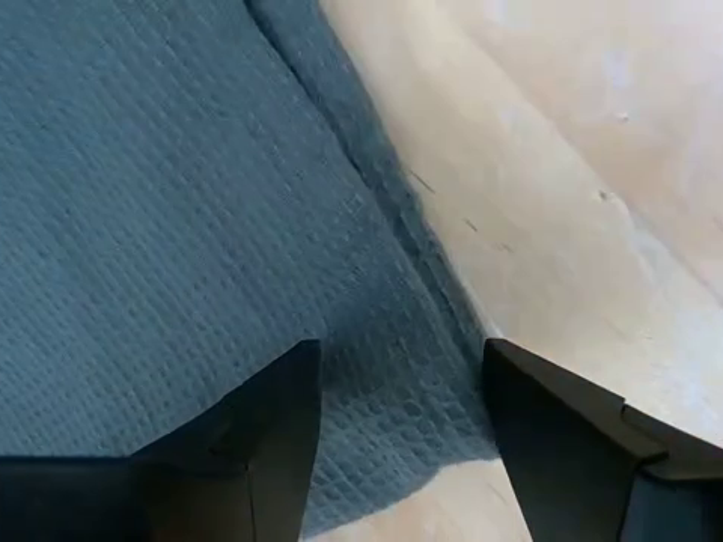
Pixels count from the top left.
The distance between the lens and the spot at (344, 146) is 11.2 centimeters.
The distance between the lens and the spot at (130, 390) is 12.5 centimeters.
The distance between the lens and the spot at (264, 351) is 12.0 centimeters.
